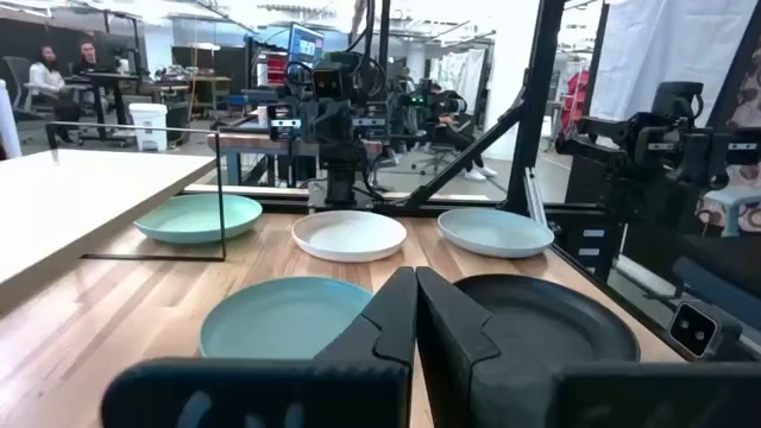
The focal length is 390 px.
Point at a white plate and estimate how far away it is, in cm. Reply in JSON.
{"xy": [352, 237], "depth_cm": 65.1}
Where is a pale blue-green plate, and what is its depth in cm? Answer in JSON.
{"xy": [283, 316], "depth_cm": 42.7}
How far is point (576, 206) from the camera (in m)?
0.868
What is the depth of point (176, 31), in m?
4.148
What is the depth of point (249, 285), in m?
0.489
